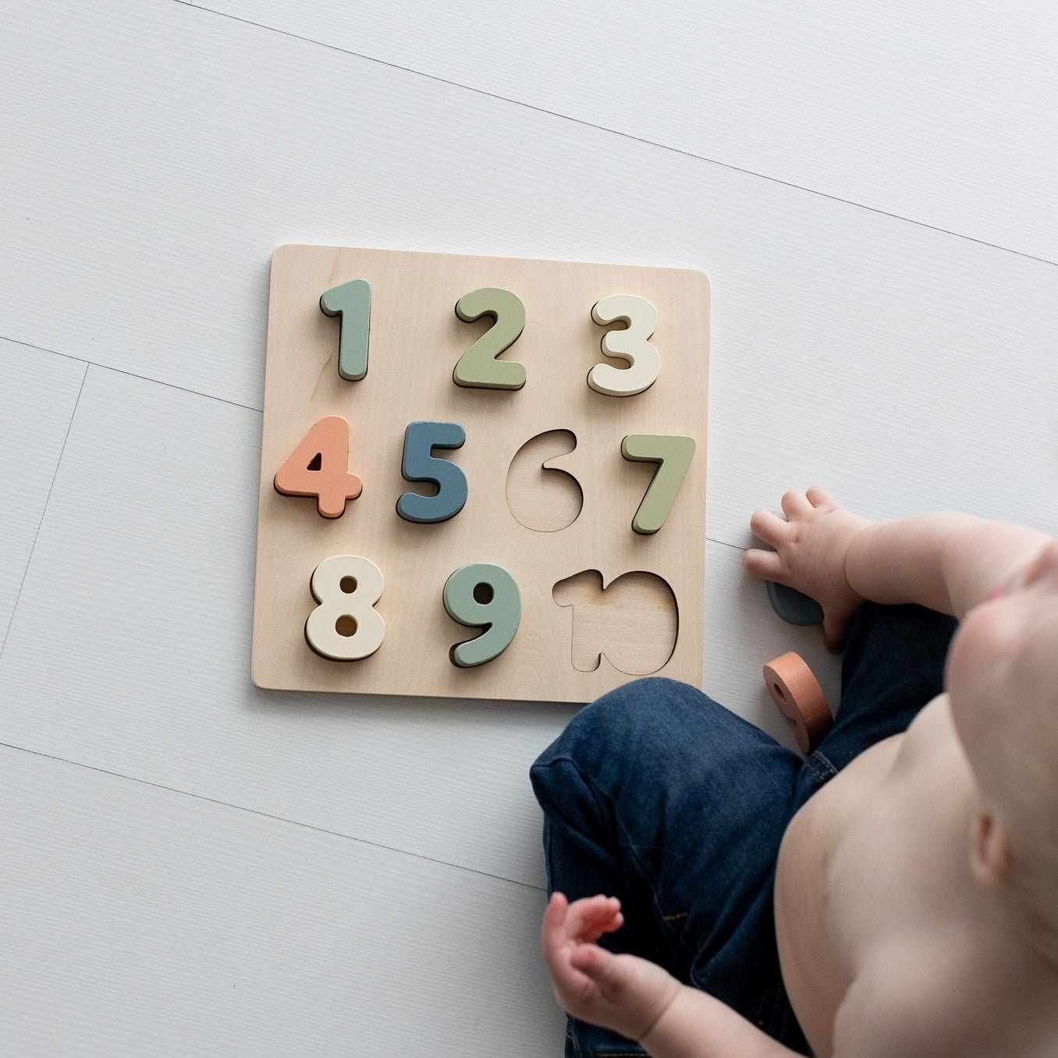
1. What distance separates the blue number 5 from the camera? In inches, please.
31.7
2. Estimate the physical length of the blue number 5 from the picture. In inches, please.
1.9
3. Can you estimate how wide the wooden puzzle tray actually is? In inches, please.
9.2
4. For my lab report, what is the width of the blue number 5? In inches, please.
1.2
